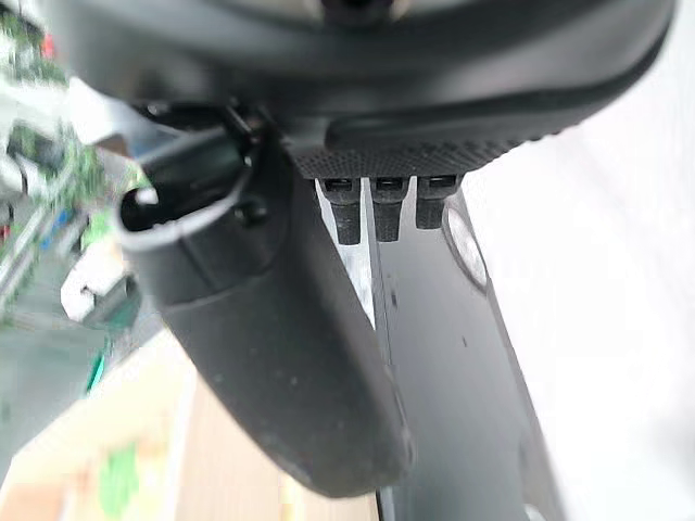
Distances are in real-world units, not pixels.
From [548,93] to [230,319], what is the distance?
0.066m

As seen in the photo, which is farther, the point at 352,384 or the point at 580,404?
the point at 580,404

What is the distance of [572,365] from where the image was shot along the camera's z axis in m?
0.517

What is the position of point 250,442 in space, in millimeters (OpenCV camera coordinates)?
(-61, 112, 213)

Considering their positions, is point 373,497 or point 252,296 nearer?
point 252,296

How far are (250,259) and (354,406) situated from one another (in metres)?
0.047

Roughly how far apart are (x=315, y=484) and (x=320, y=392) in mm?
36

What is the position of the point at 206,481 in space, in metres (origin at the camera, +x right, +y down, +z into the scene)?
(-0.077, 0.118, 0.182)

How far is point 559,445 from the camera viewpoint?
0.487 metres

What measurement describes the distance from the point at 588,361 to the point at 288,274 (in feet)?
1.984

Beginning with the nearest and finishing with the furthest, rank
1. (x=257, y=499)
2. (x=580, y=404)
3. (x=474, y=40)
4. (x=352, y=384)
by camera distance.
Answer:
1. (x=474, y=40)
2. (x=352, y=384)
3. (x=257, y=499)
4. (x=580, y=404)

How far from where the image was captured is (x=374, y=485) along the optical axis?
97 millimetres

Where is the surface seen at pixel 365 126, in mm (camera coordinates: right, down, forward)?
(4, -25, 57)

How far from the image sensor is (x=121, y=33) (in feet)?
0.138

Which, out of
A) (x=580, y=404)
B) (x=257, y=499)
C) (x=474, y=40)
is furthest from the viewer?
(x=580, y=404)

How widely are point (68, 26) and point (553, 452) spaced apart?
2.117 ft

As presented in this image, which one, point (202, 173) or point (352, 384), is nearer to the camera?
point (202, 173)

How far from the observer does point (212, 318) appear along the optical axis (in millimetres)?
63

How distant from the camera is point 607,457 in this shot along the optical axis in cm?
44.7

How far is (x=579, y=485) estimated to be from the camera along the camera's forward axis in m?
0.454

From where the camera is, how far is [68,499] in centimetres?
39.5

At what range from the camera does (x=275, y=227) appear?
61mm
